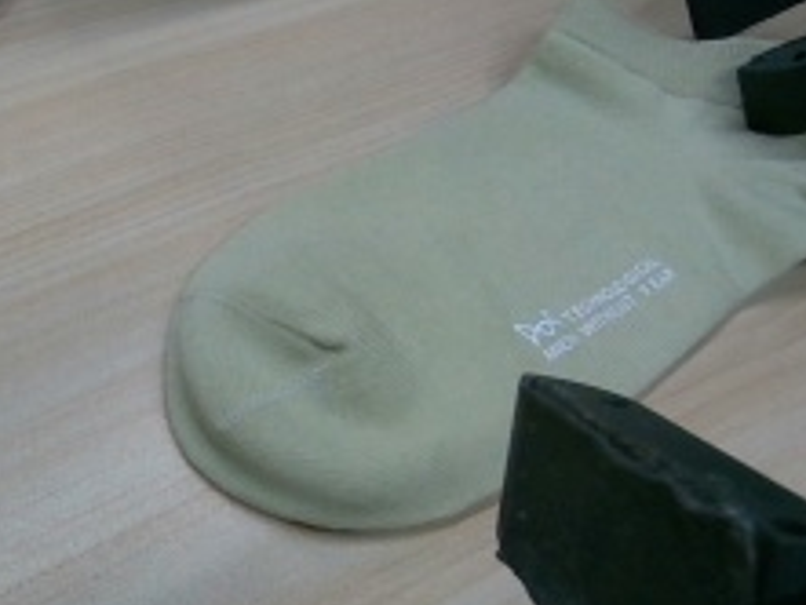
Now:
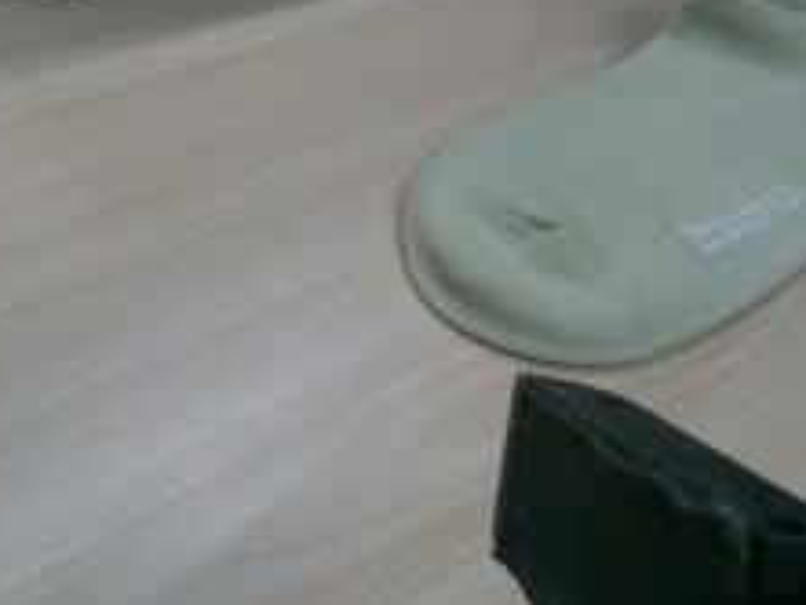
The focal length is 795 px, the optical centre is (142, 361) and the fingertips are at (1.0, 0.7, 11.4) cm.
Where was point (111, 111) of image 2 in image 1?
[176, 79]
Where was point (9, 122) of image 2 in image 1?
[74, 89]
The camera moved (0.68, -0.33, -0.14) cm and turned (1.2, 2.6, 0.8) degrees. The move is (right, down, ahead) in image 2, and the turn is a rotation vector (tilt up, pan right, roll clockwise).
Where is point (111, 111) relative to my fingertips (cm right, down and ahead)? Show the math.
In image 1: (176, 79)
Lens distortion: small
Corrected for the turn = (176, 79) rotated by (-1.2, -2.6, -0.8) degrees = (136, 98)
Parallax in x = 136 - 111 = 25 px
Pixels from centre = 136 - 142 = -6 px
Depth = (focal length * move right - pixels from centre * move ahead) / parallax = (795 * 0.68 - (-6) * (-0.14)) / 25 = (540.6 - 0.84) / 25 = 539.76 / 25 = 21.6 cm
Right of the camera = (x - centre x) * depth / focal length = (111 - 142) * 21.6 / 795 = -0.8 cm
Down from the camera = (y - centre y) * depth / focal length = (111 - 361) * 21.6 / 795 = -6.8 cm
From the fingertips = (right, down, depth) - fingertips = (-0.8, -6.8, 21.6) - (1.0, 0.7, 11.4) = (-1.8, -7.5, 10.2) cm
Between the fingers? no
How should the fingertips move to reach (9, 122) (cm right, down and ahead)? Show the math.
In image 1: (74, 89)
Lens distortion: small
Corrected for the turn = (74, 89) rotated by (-1.2, -2.6, -0.8) degrees = (34, 107)
Parallax in x = 34 - 9 = 25 px
Pixels from centre = 34 - 142 = -108 px
Depth = (focal length * move right - pixels from centre * move ahead) / parallax = (795 * 0.68 - (-108) * (-0.14)) / 25 = (540.6 - 15.12) / 25 = 525.48 / 25 = 21.0 cm
Right of the camera = (x - centre x) * depth / focal length = (9 - 142) * 21.0 / 795 = -3.5 cm
Down from the camera = (y - centre y) * depth / focal length = (122 - 361) * 21.0 / 795 = -6.3 cm
From the fingertips = (right, down, depth) - fingertips = (-3.5, -6.3, 21.0) - (1.0, 0.7, 11.4) = (-4.5, -7.0, 9.6) cm
Between the fingers? no
